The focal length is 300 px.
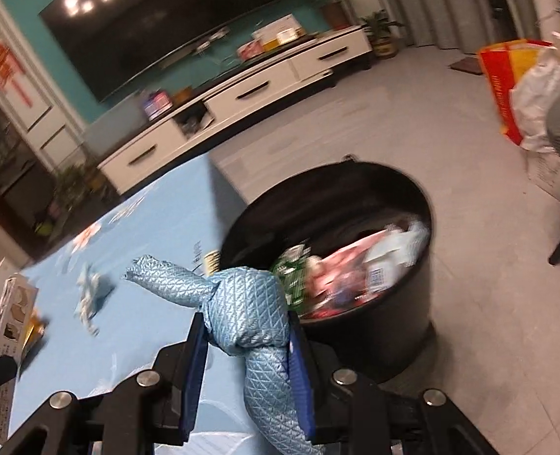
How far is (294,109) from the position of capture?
1.829 m

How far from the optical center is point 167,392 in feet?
0.230

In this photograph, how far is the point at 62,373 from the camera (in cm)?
29.3

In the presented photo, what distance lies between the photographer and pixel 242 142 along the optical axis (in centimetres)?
178.9

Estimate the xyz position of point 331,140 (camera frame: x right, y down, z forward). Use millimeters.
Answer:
(242, -397, 1334)

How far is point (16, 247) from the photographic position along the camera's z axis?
2.125m

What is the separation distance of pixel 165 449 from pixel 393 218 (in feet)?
1.087

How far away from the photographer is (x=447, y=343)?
0.516 meters

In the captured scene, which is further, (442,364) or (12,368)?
(442,364)

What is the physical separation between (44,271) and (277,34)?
2.010m

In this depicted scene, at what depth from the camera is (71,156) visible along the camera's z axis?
1.886 metres

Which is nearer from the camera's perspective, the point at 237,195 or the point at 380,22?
the point at 237,195

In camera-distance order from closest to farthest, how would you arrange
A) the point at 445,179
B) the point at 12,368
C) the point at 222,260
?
the point at 12,368 < the point at 222,260 < the point at 445,179

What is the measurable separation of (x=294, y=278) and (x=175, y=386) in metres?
0.267

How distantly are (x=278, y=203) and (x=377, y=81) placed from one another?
1.705 metres

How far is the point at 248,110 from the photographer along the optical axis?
1.832 meters

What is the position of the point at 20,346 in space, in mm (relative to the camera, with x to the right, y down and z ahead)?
(-185, 84, 144)

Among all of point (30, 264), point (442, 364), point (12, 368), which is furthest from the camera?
point (30, 264)

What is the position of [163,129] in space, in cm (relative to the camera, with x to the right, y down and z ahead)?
(-72.2, -63.4, 174.0)

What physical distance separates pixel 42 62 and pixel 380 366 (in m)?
2.515

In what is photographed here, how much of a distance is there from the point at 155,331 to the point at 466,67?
6.472 feet

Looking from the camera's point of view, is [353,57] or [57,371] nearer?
[57,371]

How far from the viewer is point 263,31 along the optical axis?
71.12 inches
